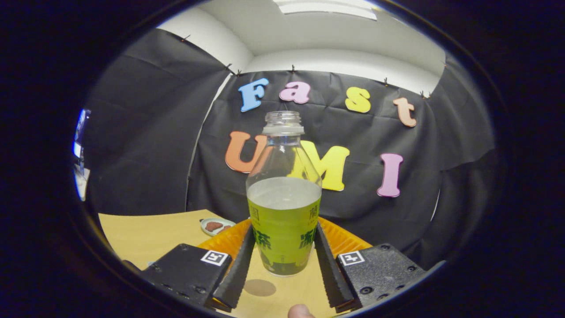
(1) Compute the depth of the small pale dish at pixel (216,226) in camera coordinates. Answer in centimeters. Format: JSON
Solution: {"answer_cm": 56.6}
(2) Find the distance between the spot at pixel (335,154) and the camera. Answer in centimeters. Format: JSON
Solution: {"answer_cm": 76.1}
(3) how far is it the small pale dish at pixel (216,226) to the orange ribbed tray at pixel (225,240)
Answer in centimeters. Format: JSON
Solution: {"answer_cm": 63.3}
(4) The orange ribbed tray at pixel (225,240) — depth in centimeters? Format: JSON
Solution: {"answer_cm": 8.7}
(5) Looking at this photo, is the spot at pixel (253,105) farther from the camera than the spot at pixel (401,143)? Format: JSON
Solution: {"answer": true}
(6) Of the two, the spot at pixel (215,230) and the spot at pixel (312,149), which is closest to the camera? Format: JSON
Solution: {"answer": "spot at pixel (215,230)"}
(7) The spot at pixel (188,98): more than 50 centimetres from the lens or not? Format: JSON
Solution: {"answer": true}
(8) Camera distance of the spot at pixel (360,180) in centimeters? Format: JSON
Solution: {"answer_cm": 68.8}
